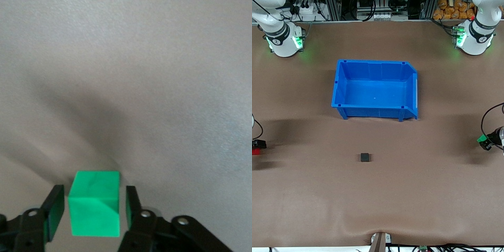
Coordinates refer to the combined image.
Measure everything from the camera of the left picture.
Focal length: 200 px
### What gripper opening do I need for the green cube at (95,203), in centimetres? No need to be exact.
3

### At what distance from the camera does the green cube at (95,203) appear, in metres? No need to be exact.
0.13

